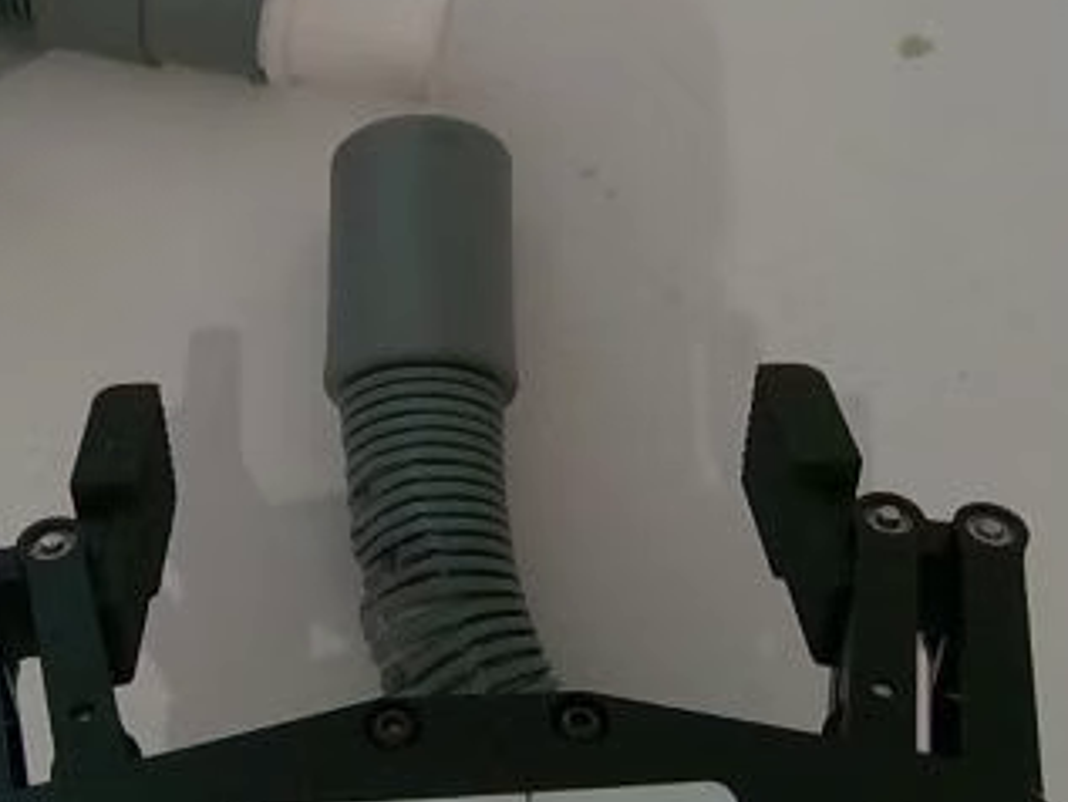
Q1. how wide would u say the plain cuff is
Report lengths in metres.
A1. 0.024 meters.

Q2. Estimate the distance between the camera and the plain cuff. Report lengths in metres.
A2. 0.167 meters.

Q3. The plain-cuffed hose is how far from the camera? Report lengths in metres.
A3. 0.149 meters.

